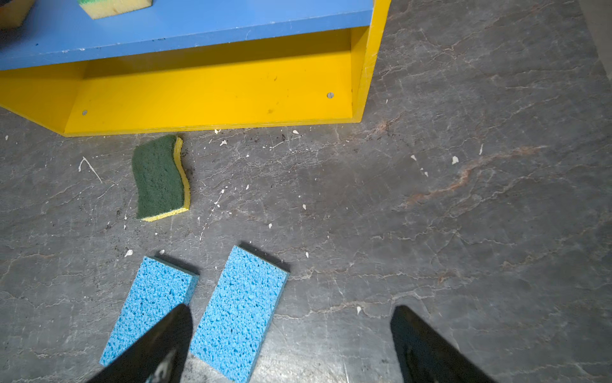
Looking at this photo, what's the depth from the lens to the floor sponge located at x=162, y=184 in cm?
29.8 cm
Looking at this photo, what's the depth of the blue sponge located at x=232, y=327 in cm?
24.3 cm
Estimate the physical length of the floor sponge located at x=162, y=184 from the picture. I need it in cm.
11.3 cm
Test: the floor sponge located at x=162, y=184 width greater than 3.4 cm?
yes
